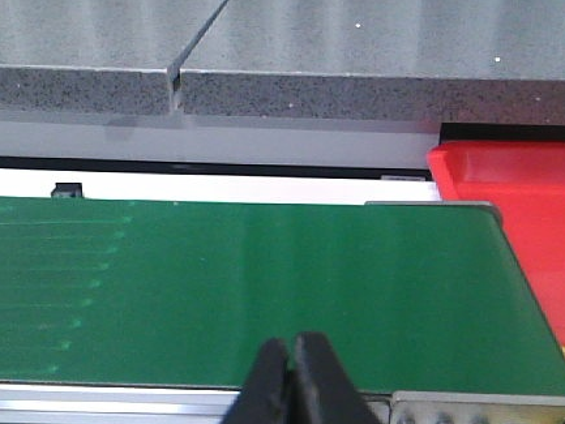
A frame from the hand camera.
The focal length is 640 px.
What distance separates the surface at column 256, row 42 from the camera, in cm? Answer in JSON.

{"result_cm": 58.8}

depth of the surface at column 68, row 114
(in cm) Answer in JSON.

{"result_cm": 54.4}

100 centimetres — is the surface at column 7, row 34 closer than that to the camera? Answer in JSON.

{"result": true}

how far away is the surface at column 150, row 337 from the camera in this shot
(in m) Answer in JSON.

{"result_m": 0.278}

